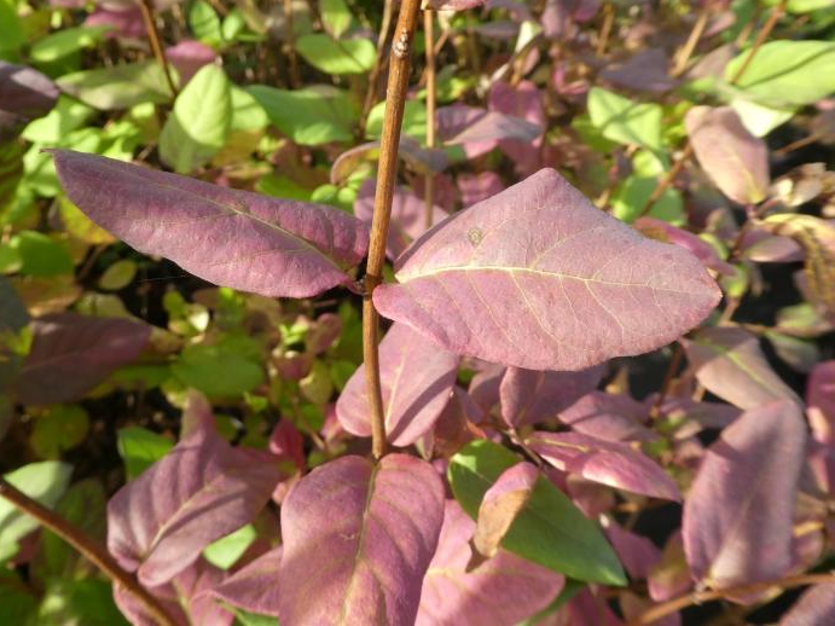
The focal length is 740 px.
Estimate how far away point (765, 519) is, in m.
0.17
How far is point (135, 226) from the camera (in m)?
0.10
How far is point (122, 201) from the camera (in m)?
0.10
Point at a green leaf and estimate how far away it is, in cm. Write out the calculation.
Position in the image: (538, 519)
Edges: (453, 456), (622, 585)
Span in pixels = sqrt((622 - 453)^2 + (585 - 456)^2) = 213 px
Actual span ≈ 4.4 cm
Distance from the camera = focal length * actual span / span in pixels = 740 * 4.4 / 213 = 15.3 cm
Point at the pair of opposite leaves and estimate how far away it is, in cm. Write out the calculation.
Position in the image: (445, 280)
Edges: (68, 193), (711, 309)
Span in pixels = sqrt((711 - 68)^2 + (309 - 193)^2) = 653 px
Actual span ≈ 9.3 cm
Distance from the camera = focal length * actual span / span in pixels = 740 * 9.3 / 653 = 10.5 cm
